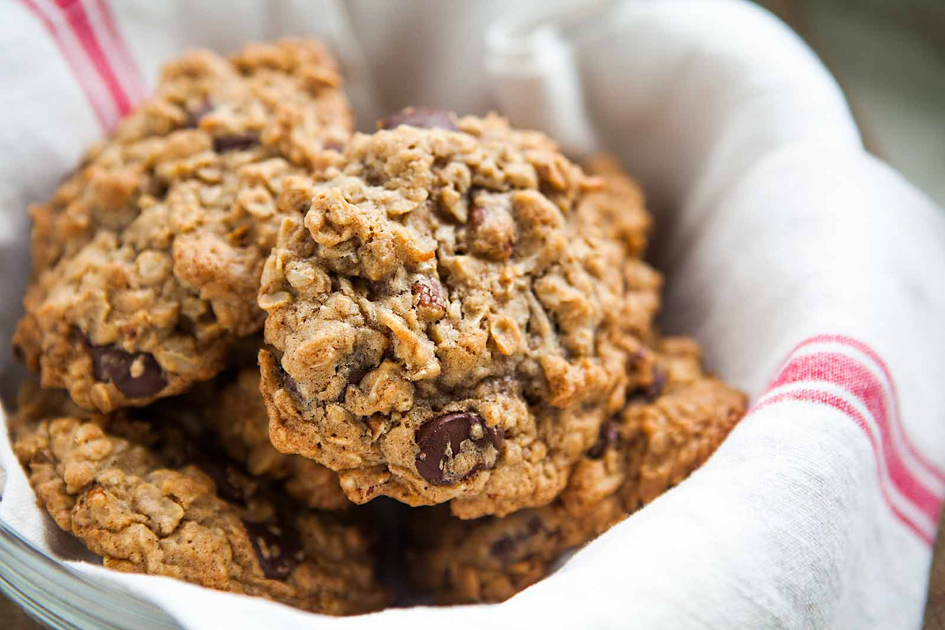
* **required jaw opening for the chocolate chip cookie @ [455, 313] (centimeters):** 6.8
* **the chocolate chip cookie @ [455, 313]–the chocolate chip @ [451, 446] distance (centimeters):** 2.3
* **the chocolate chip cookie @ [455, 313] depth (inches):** 8.6
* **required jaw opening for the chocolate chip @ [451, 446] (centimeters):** 1.5
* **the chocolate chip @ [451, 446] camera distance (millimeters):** 215
